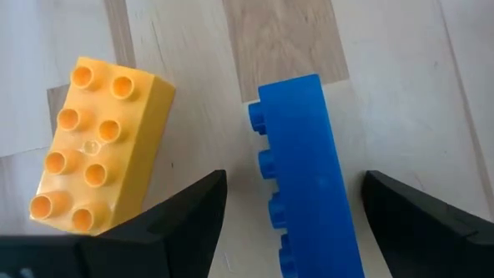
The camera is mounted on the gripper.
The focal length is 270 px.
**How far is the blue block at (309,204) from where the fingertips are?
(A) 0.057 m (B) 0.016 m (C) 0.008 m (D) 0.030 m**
D

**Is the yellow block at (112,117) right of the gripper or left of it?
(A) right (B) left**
B

